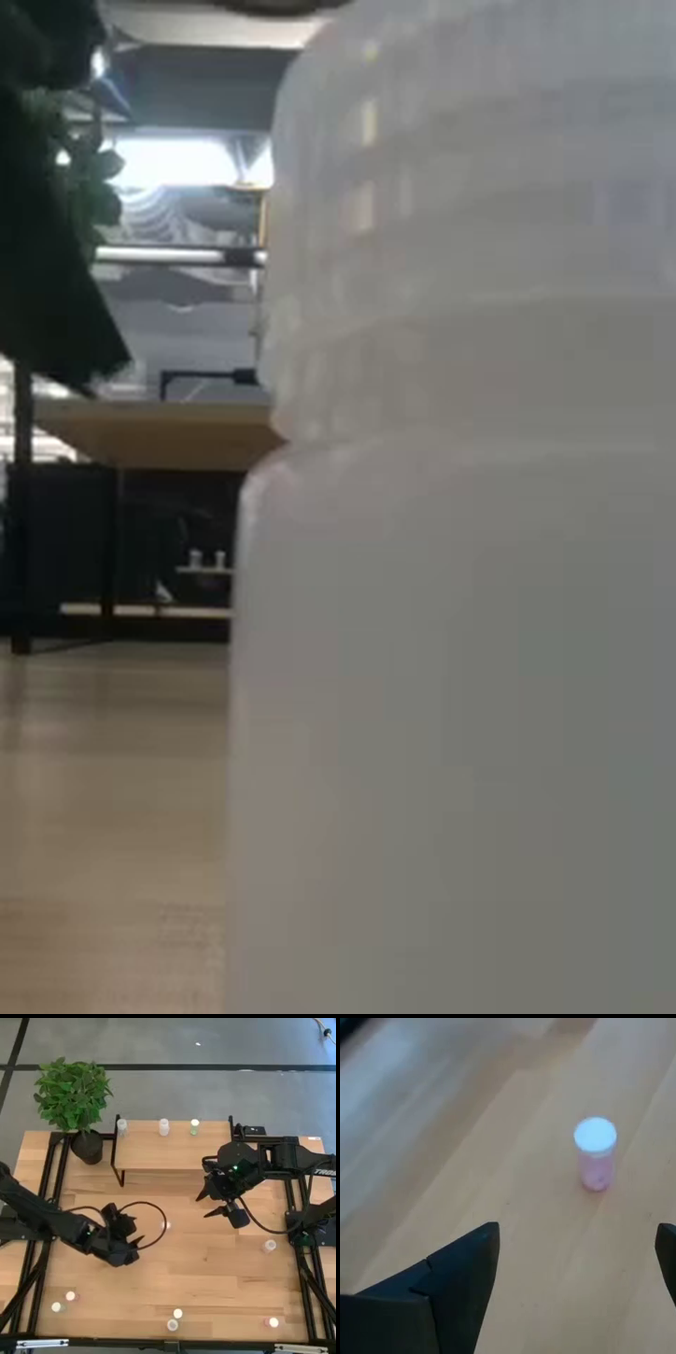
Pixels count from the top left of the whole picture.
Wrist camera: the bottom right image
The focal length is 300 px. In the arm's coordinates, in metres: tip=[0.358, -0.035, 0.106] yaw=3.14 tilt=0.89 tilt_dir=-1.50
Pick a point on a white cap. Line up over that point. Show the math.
White cap: pixel (595, 1134)
Spot straight below the gripper: (580, 1300)
Offset right in the picture ≈ 0.015 m
Offset up in the picture ≈ 0.088 m
Picture right, in the arm's axes = (cos(yaw), sin(yaw)) = (cos(3.14), sin(3.14)) = (-1.000, 0.002)
Picture up, in the arm's axes = (-sin(yaw), cos(yaw)) = (-0.002, -1.000)
Move = offset right × picture right + offset up × picture up = 0.015 × (-1.000, 0.002) + 0.088 × (-0.002, -1.000) = (-0.015, -0.088) m
Goal = tip + move = (0.358, -0.035) + (-0.015, -0.088) = (0.343, -0.123) m
Length of the move = √((-0.015)² + (-0.088)²) = 0.089 m
Lined up before the move (within 0.02 m)? 0.089 ≥ 0.02, so no
